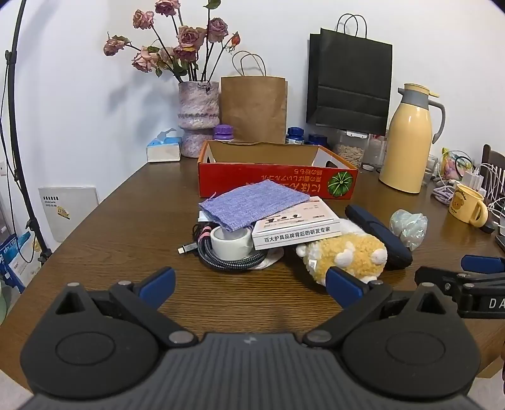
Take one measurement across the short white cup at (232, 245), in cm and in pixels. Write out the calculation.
Actual size: about 3.6 cm
Opposite edges: (232, 231), (232, 260)
Apparent size = 260 - 231 = 29 px
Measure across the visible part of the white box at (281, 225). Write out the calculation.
Actual size: about 9.5 cm
Opposite edges: (252, 231), (335, 214)
Apparent size = sqrt((335 - 252)^2 + (231 - 214)^2) = 85 px
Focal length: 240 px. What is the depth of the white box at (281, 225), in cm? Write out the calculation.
Depth = focal length * actual size / apparent size = 240 * 9.5 / 85 = 26.8 cm
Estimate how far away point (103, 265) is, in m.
0.260
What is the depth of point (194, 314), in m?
0.215
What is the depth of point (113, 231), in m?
0.332
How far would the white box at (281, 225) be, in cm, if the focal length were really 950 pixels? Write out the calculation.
Depth = focal length * actual size / apparent size = 950 * 9.5 / 85 = 106.2 cm
